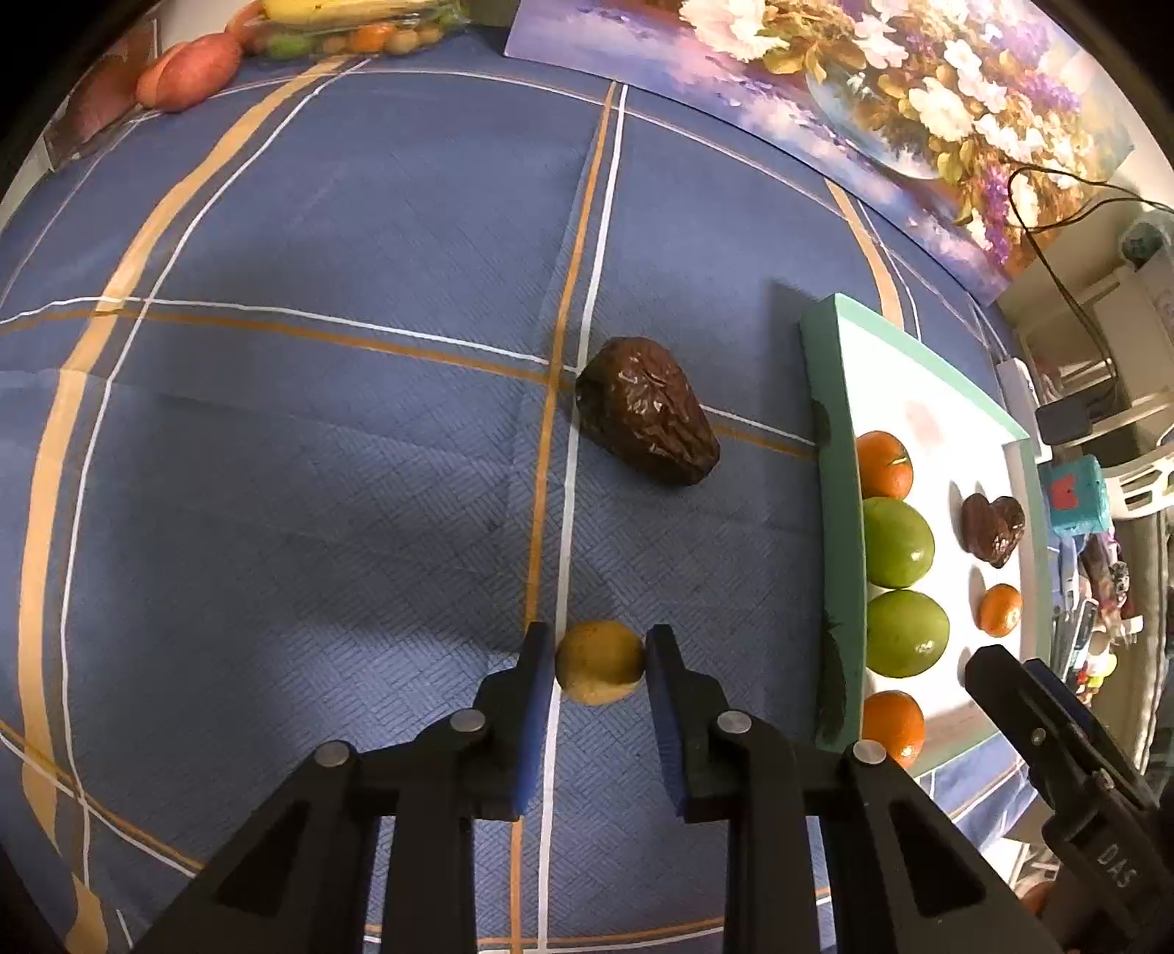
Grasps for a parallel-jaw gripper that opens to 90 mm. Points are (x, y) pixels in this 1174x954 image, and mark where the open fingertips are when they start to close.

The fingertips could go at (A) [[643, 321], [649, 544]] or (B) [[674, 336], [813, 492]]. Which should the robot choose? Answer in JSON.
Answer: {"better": "A", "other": "misses"}

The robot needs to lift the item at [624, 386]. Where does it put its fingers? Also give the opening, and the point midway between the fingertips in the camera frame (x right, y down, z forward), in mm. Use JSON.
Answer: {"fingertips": [[555, 341], [727, 511]], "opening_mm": 85, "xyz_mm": [17, -31, 152]}

